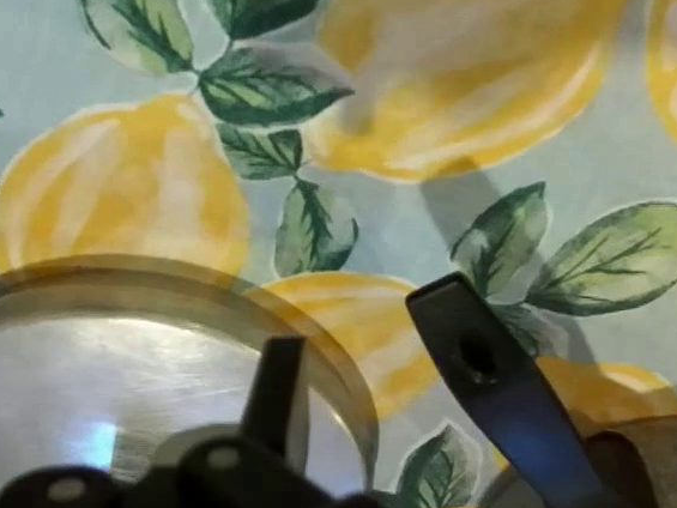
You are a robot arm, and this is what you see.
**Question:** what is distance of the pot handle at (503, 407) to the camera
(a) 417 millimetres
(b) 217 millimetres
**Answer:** b

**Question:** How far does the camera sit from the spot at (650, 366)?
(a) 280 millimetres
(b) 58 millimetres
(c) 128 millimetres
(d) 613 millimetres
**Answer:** a

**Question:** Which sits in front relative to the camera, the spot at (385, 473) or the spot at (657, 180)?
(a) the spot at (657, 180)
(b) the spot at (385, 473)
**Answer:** a

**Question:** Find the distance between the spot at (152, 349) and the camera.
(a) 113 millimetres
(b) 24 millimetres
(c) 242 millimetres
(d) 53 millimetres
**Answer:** c

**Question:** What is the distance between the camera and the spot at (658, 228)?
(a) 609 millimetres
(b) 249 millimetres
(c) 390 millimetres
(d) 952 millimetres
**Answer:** b

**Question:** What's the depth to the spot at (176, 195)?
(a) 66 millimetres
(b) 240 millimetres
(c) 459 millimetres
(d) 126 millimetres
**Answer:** b

